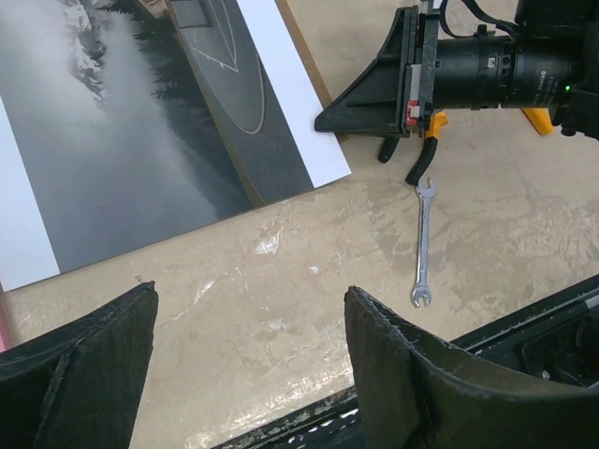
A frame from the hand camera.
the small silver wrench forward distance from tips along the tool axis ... 5.3in
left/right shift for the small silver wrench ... right by 6.1in
